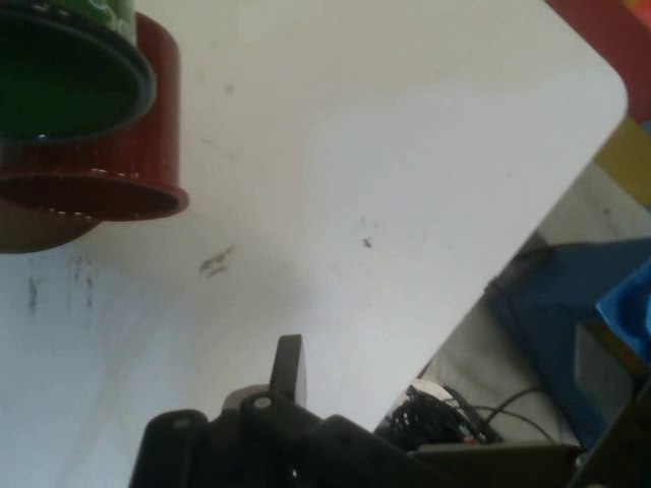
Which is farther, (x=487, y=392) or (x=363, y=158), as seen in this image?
(x=487, y=392)

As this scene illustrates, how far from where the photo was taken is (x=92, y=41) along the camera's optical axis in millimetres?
165

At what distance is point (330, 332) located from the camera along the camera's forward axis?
428 millimetres

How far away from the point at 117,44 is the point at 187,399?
11.24 inches

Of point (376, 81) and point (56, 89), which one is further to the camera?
point (376, 81)

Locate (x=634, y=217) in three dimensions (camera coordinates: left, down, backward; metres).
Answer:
(-0.578, -0.049, -1.166)

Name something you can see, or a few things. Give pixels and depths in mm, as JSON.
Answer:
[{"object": "red mug", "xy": [123, 153], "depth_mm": 283}]

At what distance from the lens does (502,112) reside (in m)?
0.463

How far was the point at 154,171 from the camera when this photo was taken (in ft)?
0.967

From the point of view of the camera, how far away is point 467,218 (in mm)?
452

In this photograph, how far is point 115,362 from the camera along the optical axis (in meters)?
0.399

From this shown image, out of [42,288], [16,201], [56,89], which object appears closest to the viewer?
[56,89]

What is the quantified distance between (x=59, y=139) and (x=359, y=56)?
0.271 meters

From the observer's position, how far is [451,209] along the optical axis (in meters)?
0.450

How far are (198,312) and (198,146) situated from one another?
0.112 meters

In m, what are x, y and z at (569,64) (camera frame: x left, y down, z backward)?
(-0.187, -0.138, -0.478)

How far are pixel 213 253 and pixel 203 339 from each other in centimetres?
5.7

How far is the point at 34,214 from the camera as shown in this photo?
386mm
